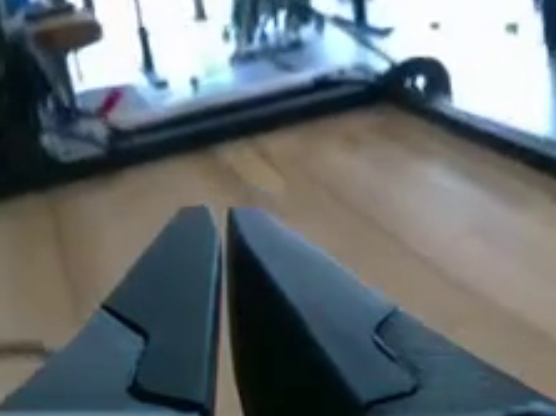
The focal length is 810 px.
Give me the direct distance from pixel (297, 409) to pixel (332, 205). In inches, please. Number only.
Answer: 21.9
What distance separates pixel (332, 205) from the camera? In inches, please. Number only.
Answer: 24.8
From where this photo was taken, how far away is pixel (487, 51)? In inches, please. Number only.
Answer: 156.7
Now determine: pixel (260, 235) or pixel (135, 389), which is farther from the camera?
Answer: pixel (260, 235)
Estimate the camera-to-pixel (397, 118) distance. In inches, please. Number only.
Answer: 31.2
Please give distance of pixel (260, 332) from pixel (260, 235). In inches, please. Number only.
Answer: 0.6
